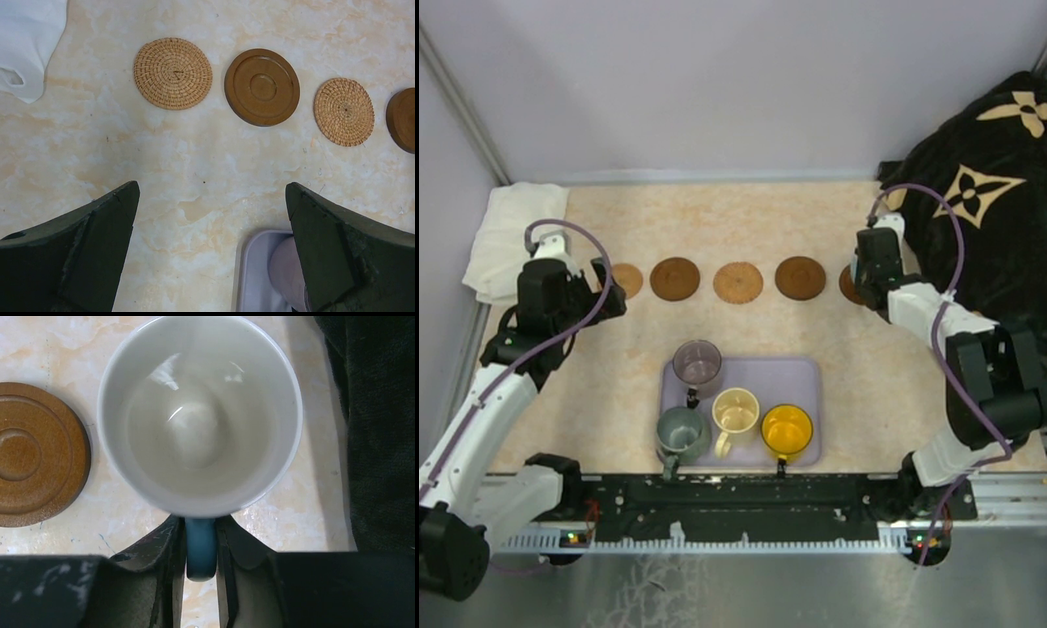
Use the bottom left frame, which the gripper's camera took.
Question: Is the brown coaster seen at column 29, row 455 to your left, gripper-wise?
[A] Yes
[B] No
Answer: [A]

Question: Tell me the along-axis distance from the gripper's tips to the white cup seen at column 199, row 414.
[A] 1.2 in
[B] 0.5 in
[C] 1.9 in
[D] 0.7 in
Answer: [C]

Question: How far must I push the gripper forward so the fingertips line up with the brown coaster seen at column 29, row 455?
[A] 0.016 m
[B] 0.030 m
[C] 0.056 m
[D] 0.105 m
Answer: [C]

